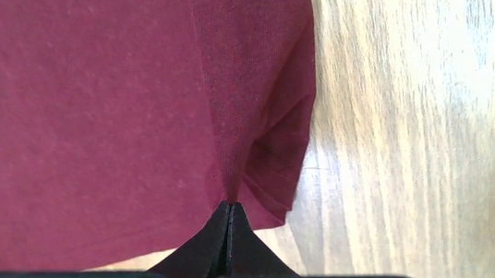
Operator: For alignment with the maroon cloth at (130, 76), is a left correction of the hand required?
Robot: yep
Operator: Looking at this photo, what's the depth of the maroon cloth? Measure in inches. Leave out the unit.
Robot: 8.1
